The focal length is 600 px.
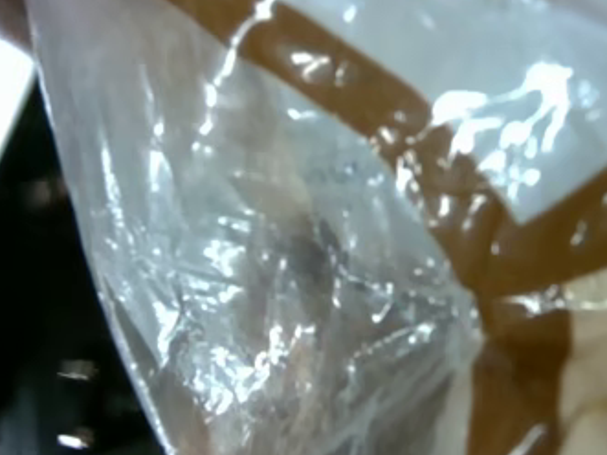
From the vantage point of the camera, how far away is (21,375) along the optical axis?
16.3cm

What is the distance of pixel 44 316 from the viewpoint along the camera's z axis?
160 millimetres

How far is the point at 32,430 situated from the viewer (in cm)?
16.7

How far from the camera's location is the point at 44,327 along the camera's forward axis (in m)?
0.16

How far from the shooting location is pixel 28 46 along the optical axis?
14.0 cm

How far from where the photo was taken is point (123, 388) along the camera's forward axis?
6.83 inches

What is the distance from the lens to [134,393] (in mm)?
171
